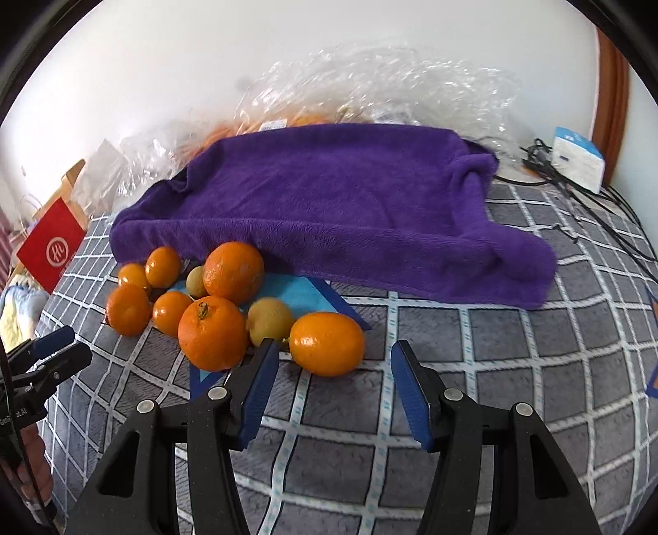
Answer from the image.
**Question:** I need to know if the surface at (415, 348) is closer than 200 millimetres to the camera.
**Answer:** yes

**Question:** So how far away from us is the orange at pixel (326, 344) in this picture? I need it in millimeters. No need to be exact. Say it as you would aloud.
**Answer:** one hundred six millimetres

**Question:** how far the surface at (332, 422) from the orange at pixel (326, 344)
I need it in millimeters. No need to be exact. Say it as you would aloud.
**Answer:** forty millimetres

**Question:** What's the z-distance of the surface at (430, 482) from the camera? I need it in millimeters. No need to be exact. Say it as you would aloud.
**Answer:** seventy-nine millimetres

